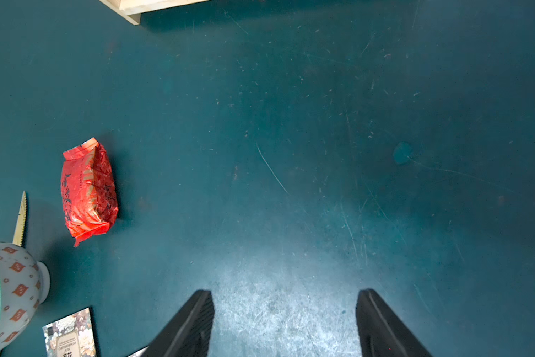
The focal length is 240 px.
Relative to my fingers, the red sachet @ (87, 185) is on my left.
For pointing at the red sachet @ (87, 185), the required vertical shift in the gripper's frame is down.
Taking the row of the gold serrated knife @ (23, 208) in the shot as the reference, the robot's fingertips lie below it.
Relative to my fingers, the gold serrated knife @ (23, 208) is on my left.
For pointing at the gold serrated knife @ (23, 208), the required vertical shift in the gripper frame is down.
